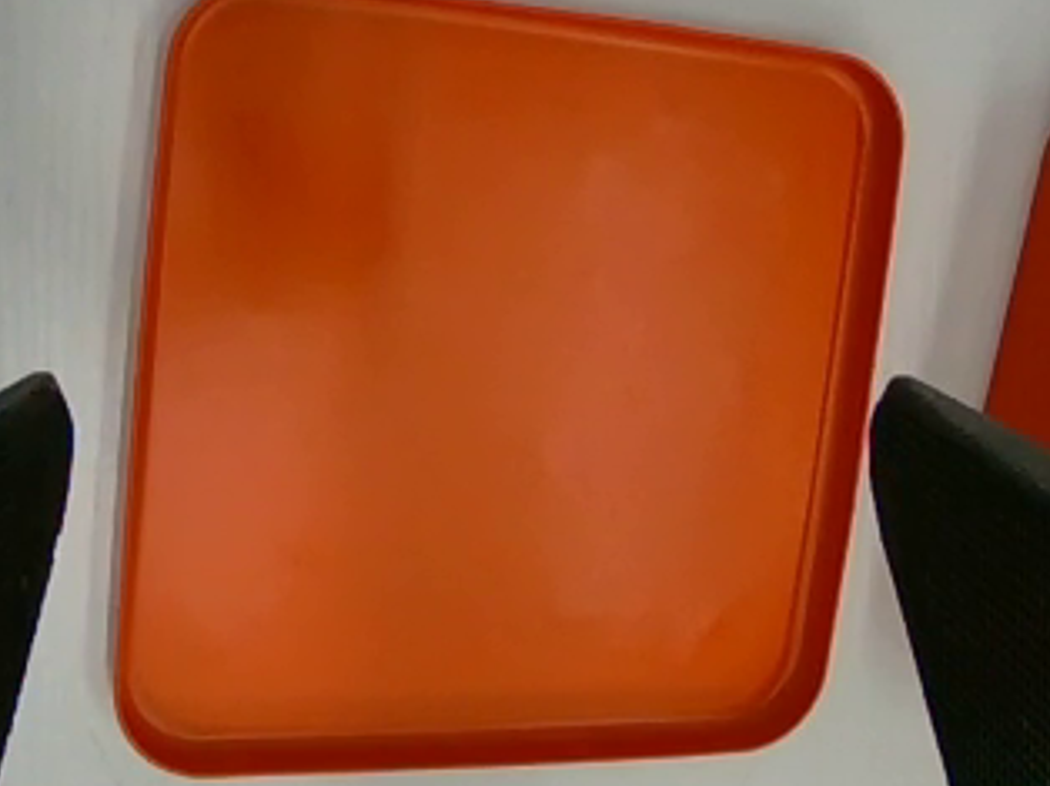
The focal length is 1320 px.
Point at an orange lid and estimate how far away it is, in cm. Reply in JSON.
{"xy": [513, 312], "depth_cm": 32.1}
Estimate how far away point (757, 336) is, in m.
0.34
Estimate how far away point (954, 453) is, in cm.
12.5
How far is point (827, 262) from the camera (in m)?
0.35
